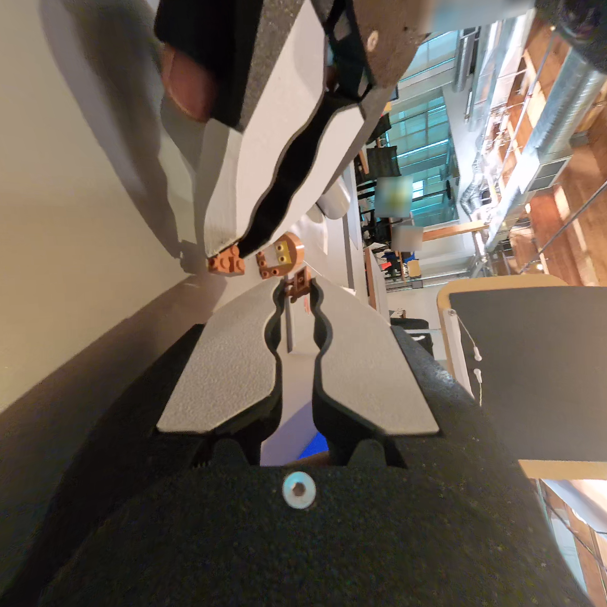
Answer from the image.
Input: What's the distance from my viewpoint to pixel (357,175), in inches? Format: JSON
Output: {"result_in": 117.2}
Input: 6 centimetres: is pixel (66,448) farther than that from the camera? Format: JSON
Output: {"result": true}
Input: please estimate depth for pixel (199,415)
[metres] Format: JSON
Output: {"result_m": 0.066}
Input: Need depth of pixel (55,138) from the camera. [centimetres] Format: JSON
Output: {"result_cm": 9.0}
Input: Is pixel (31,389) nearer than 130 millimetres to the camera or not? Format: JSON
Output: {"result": true}
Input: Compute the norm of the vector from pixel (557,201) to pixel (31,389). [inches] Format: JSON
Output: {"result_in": 235.7}
